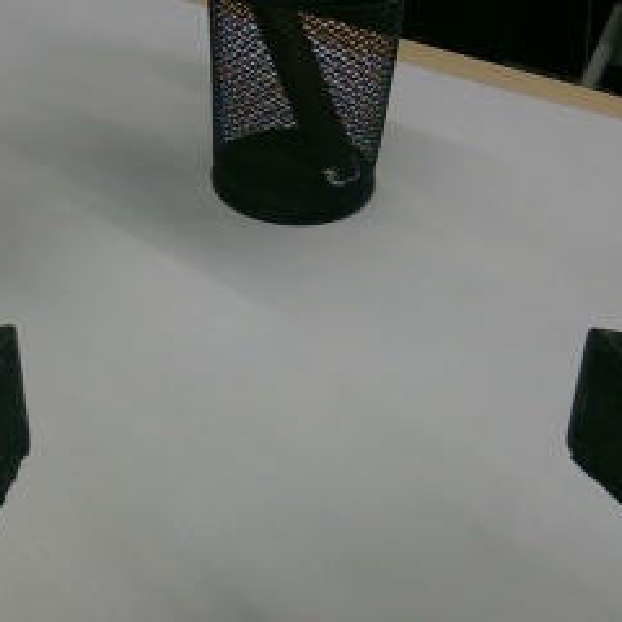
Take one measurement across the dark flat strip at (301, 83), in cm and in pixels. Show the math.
Actual size ≈ 1.6 cm
Edges: (283, 91), (321, 75)
Apparent size = √((321 − 283)² + (91 − 75)²) = 41 px
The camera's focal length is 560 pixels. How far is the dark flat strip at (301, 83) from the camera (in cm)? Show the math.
Depth = focal length × actual size ÷ apparent size = 560 × 1.6 ÷ 41 = 21.9 cm
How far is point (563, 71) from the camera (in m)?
1.608
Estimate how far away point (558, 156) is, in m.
0.313
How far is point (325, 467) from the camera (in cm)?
17.8
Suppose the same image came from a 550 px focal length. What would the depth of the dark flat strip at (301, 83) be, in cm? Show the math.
Depth = focal length × actual size ÷ apparent size = 550 × 1.6 ÷ 41 = 21.5 cm
